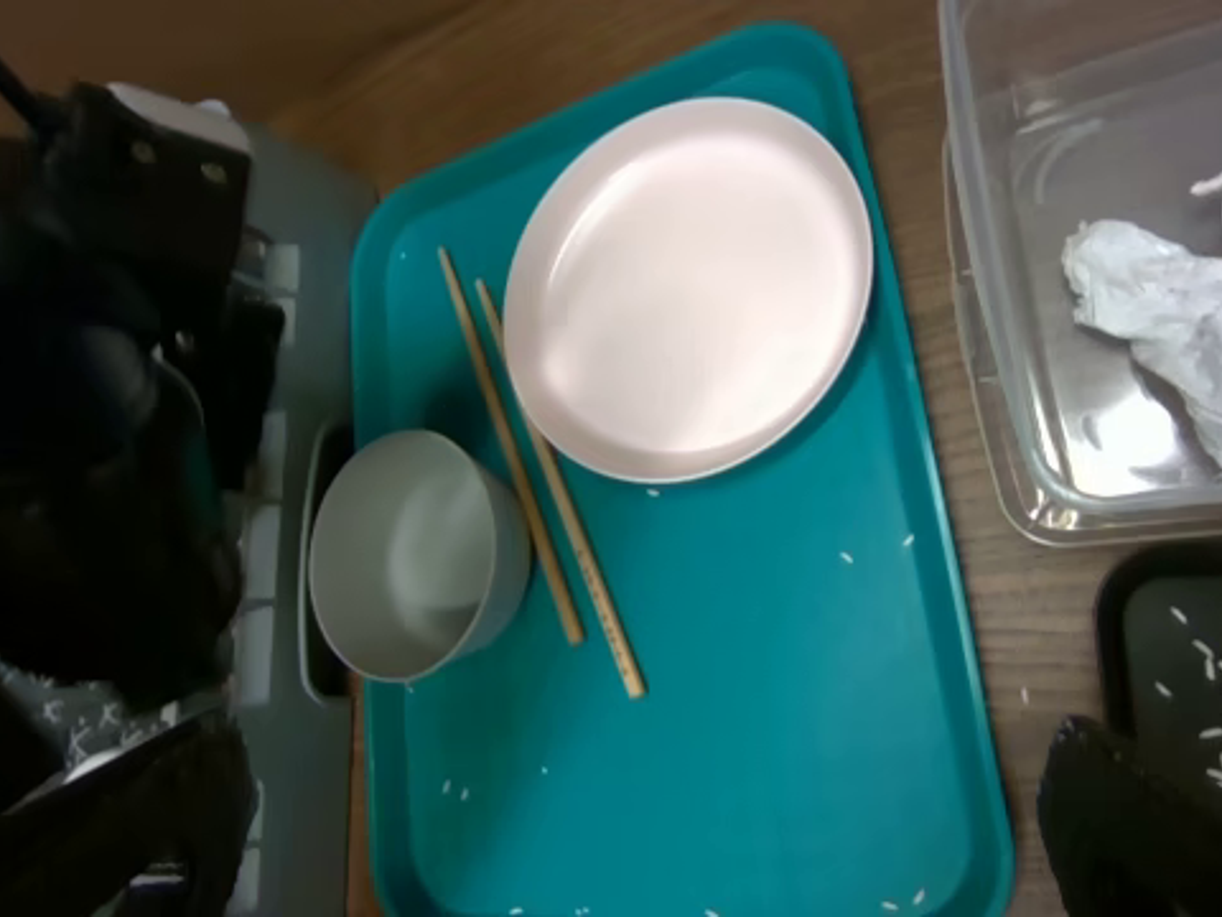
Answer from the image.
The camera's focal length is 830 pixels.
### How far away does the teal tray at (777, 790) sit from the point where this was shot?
342 millimeters

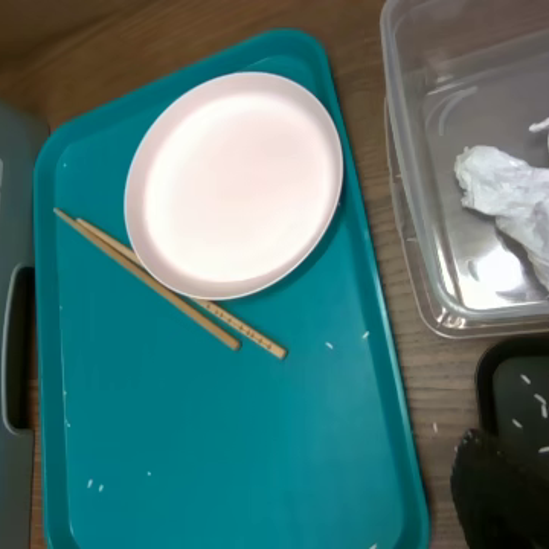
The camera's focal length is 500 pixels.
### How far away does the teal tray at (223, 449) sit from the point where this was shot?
368 millimeters

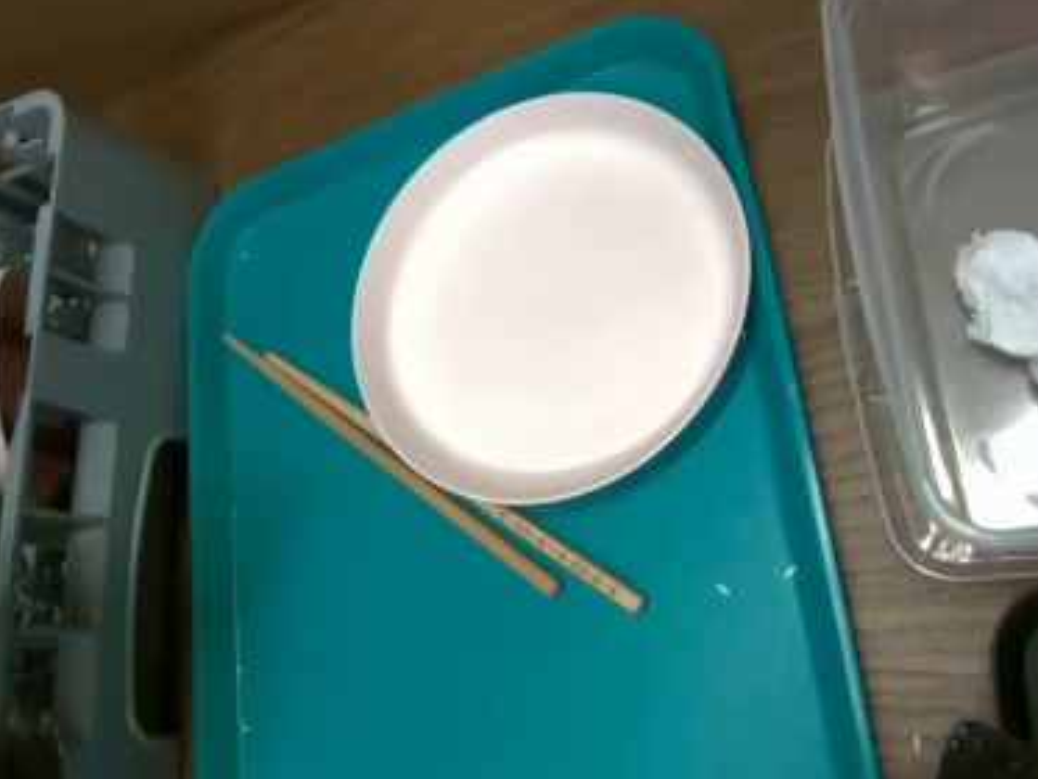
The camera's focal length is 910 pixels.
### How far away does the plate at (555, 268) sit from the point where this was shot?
409 millimeters

